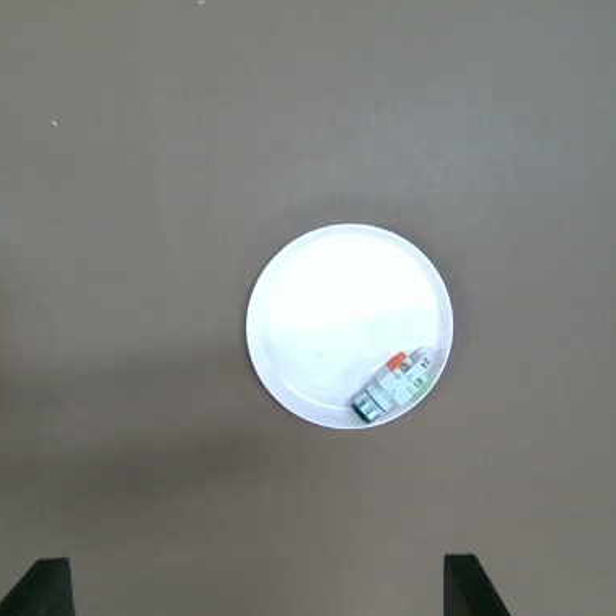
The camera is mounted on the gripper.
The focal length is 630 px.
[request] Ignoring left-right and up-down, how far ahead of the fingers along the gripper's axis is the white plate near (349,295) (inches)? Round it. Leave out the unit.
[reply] 16
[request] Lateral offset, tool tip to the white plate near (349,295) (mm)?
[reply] right: 59
